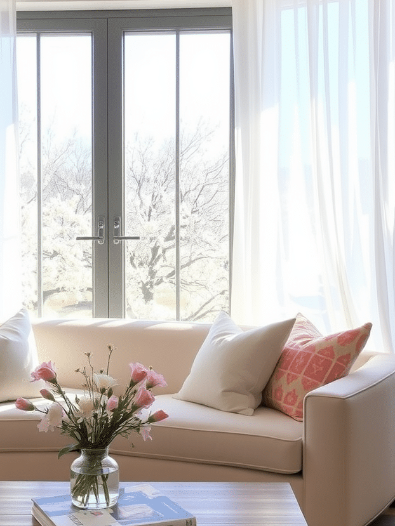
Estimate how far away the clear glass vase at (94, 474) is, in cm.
230.7
